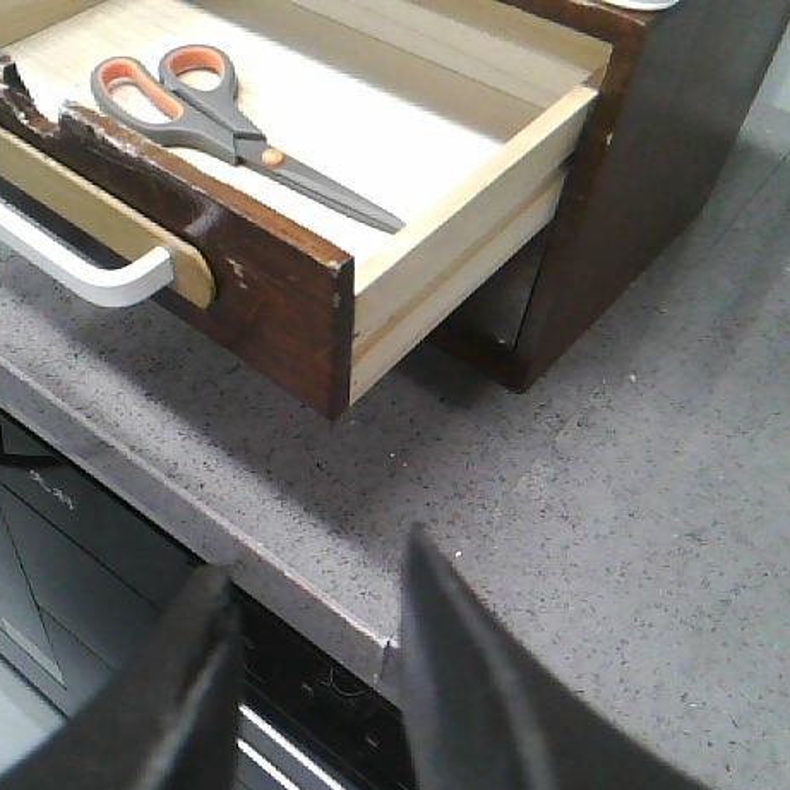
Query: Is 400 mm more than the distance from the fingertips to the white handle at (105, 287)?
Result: yes
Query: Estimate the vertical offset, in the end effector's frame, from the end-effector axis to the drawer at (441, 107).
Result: 55 mm up
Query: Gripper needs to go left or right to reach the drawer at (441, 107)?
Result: right
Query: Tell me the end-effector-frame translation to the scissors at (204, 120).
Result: 56 mm left, then 50 mm up, then 336 mm forward
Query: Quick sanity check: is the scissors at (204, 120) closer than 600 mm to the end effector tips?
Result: yes
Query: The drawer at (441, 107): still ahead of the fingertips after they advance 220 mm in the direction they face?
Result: yes
